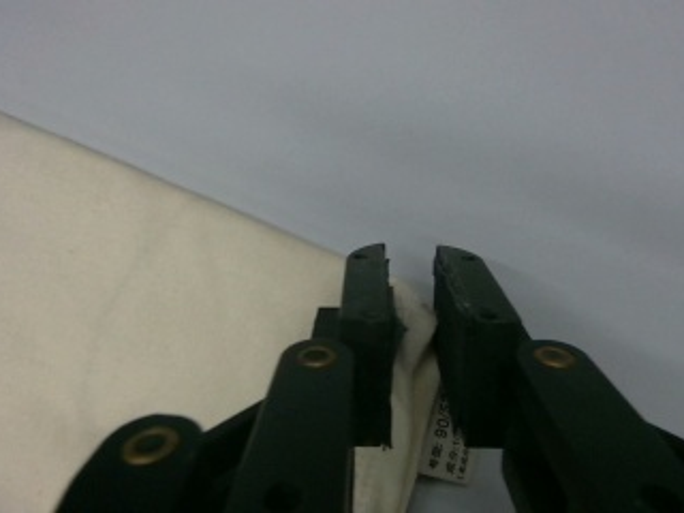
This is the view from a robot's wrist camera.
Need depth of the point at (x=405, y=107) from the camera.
Close to 13.2 cm.
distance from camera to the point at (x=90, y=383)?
Close to 11.5 cm.
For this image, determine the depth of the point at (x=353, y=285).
Roughly 8.6 cm from the viewpoint.
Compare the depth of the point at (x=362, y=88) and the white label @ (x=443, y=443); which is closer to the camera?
The closer one is the white label @ (x=443, y=443).
